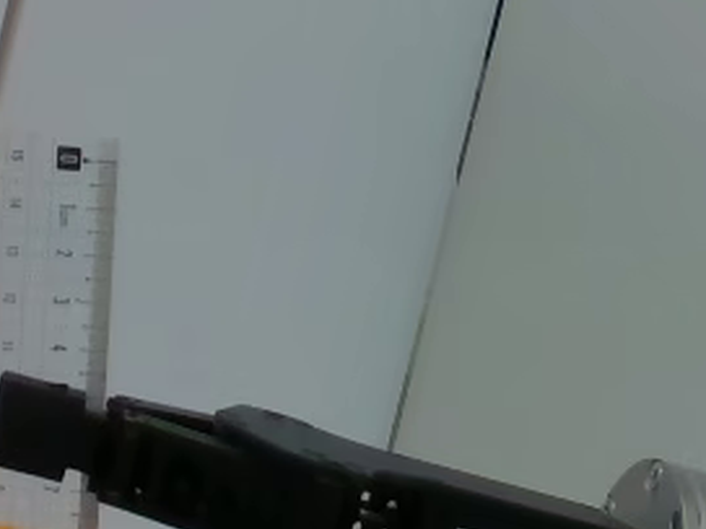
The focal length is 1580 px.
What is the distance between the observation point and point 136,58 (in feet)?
2.013

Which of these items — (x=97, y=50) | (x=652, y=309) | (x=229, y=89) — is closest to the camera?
(x=97, y=50)

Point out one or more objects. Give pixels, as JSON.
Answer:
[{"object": "clear ruler", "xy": [45, 519]}]

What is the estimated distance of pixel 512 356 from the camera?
2.927 feet

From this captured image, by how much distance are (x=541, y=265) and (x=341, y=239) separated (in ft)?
0.466

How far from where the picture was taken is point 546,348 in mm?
884

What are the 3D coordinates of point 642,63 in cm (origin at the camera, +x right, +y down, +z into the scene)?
(15.8, -11.0, 86.7)

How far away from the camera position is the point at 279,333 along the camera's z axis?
766 mm

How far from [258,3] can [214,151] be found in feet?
0.217

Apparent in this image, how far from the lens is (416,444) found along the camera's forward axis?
2.993 ft

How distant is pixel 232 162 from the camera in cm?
69.1

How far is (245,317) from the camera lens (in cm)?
73.5

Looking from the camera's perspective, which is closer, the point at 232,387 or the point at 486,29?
the point at 232,387

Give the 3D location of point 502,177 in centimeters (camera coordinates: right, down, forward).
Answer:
(8.5, -4.9, 89.5)

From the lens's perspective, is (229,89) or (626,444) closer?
(229,89)

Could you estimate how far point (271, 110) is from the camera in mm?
708

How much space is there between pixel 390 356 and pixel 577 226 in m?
0.127

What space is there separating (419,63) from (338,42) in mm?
89
